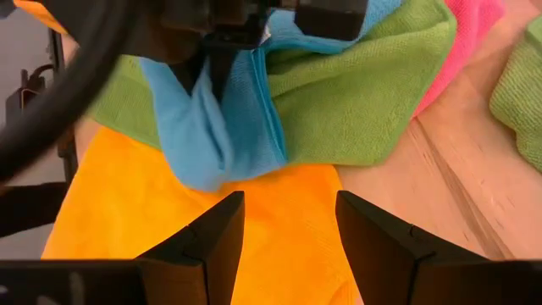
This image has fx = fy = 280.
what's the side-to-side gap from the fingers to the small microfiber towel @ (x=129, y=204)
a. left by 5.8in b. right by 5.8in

a. left by 5.8in

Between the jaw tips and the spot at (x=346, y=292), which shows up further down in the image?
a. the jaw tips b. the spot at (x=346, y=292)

b. the spot at (x=346, y=292)

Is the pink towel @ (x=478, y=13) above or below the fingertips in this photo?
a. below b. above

b. above

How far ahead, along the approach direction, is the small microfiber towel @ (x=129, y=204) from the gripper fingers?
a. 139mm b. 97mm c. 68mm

a. 139mm

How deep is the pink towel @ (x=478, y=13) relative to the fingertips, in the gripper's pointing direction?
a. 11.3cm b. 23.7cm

a. 11.3cm

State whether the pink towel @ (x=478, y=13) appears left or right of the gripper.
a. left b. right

b. right

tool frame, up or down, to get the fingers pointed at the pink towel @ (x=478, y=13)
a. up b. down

a. up

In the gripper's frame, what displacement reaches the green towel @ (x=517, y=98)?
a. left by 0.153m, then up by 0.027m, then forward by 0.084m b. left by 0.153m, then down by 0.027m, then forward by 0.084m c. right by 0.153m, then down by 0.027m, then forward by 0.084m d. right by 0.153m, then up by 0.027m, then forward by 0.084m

d. right by 0.153m, then up by 0.027m, then forward by 0.084m

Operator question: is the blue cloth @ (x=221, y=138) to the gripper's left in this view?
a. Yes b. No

a. Yes

